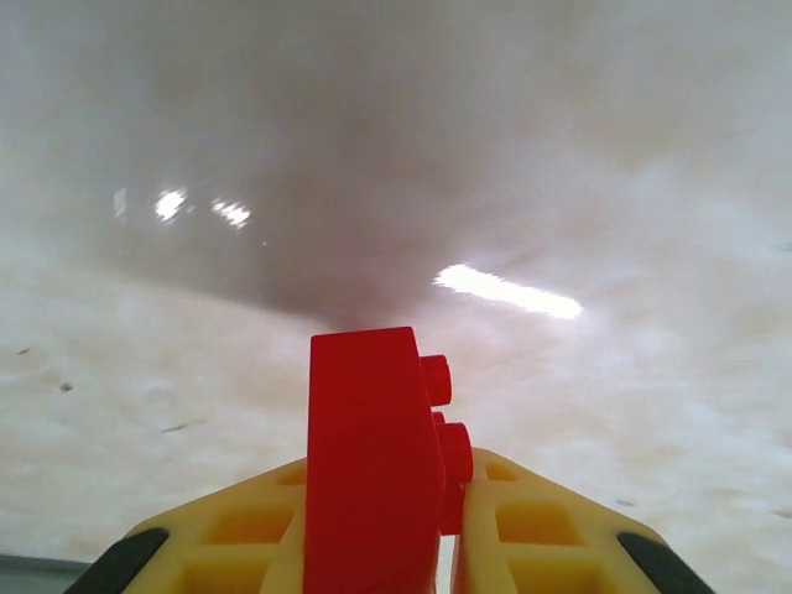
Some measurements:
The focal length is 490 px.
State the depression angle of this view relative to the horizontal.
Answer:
about 56 deg
